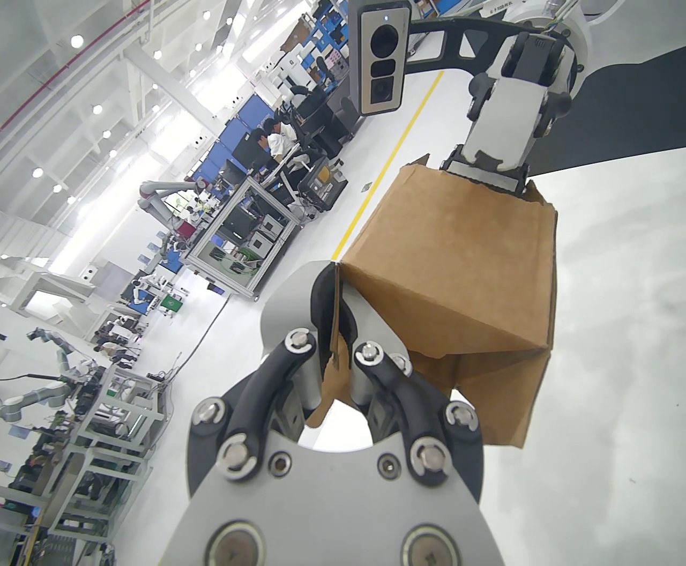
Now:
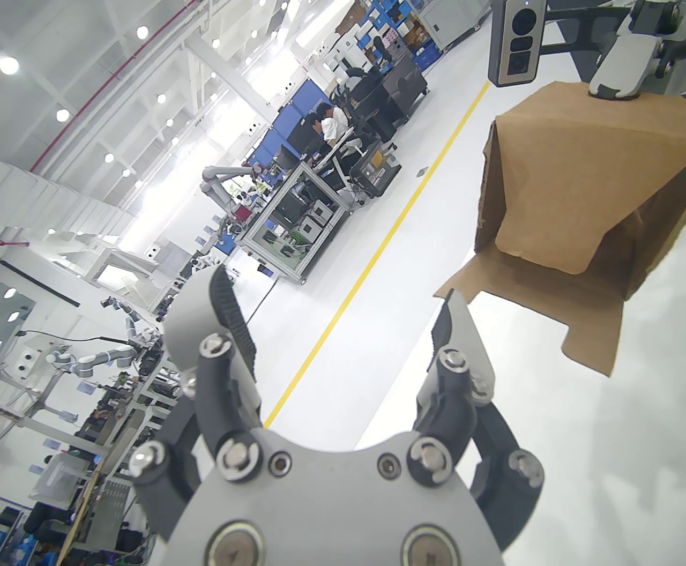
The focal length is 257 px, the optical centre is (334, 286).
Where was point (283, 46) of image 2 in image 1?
[229, 60]
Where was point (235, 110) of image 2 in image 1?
[179, 122]
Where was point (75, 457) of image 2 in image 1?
[11, 511]
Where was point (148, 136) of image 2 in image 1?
[82, 149]
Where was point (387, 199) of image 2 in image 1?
[336, 212]
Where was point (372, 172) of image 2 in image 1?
[320, 187]
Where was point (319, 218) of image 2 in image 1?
[270, 233]
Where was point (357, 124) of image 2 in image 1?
[303, 140]
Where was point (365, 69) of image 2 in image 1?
[309, 88]
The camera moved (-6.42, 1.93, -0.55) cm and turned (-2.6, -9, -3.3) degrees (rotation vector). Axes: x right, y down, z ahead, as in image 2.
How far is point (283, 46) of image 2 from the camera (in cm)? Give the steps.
Same point in image 1: (229, 60)
Lens distortion: too large to triangulate
Depth by eye: about 735.8 cm
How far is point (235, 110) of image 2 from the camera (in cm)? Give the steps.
Same point in image 1: (179, 122)
Lens distortion: too large to triangulate
Depth by eye: about 764.0 cm
